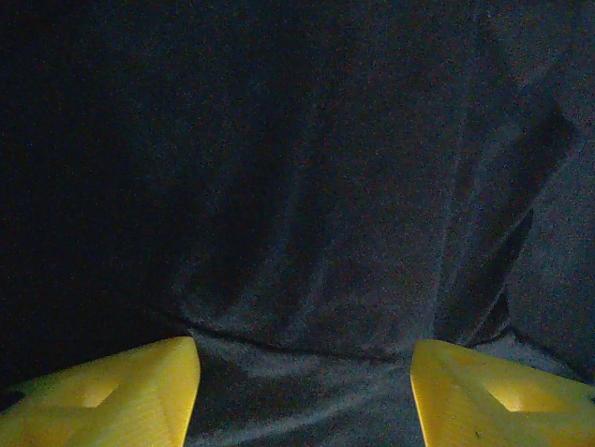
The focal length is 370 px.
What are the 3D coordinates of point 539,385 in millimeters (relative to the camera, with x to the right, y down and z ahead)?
(45, 30, 67)

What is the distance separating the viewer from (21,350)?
72mm

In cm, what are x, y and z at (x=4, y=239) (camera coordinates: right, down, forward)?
(-5.4, 0.3, 6.7)

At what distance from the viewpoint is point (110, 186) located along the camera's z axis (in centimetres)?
7.6

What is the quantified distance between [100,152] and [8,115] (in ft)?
0.051

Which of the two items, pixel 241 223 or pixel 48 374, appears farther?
pixel 241 223

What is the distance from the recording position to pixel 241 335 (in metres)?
0.104

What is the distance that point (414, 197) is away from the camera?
13.5 centimetres

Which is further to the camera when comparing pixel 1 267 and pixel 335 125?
pixel 335 125

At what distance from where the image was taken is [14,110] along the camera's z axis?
0.064 meters

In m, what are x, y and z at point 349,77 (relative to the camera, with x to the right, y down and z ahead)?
(0.016, -0.044, 0.110)

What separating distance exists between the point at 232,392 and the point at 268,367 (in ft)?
0.042

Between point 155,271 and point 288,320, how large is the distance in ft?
0.146

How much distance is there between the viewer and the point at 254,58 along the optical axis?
0.091 meters

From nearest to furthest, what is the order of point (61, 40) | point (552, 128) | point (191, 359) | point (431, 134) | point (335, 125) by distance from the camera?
point (61, 40) → point (191, 359) → point (335, 125) → point (431, 134) → point (552, 128)

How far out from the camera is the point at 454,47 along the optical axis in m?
0.136

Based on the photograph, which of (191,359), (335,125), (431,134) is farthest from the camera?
(431,134)

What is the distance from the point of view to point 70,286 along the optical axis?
0.245 ft

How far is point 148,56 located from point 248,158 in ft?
0.106

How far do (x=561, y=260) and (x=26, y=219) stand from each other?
323 millimetres

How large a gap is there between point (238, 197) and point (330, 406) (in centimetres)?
8.9

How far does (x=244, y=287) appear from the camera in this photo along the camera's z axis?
0.100m
